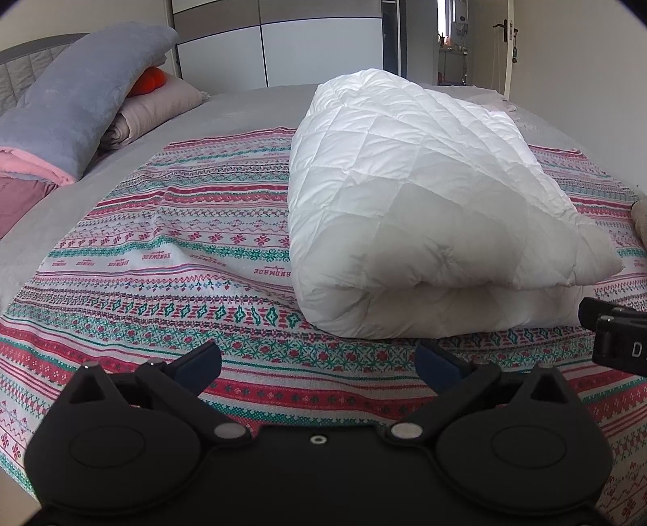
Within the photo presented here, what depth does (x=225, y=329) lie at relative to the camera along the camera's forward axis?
217 millimetres

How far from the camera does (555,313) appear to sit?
173 millimetres

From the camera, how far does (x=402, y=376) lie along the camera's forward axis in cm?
17.5

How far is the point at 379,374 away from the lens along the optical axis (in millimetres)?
179

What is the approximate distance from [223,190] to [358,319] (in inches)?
12.21

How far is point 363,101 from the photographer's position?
0.25 meters

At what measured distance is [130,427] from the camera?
5.3 cm

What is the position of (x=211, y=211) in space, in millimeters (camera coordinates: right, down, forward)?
(-133, -78, 363)

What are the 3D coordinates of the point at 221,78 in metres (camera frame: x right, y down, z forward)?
(-0.735, -1.521, 1.913)

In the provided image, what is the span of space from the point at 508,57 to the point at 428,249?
90.01 inches

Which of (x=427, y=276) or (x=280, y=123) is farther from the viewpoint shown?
(x=280, y=123)

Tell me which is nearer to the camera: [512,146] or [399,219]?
[399,219]

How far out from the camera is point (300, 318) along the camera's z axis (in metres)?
0.22

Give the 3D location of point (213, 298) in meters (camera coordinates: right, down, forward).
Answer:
(-0.085, 0.022, 0.241)

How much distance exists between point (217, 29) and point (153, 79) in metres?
1.30

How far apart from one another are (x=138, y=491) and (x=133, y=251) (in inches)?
12.90

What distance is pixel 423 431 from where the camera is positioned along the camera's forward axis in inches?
2.30

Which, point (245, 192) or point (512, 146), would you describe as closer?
point (512, 146)

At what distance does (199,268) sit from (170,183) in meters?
0.27

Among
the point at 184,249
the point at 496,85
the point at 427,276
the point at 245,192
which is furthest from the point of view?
the point at 496,85

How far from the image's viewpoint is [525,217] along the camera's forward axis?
0.510 ft

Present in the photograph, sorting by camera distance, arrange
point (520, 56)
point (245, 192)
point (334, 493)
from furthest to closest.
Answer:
point (520, 56), point (245, 192), point (334, 493)

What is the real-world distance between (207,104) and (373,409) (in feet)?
4.61
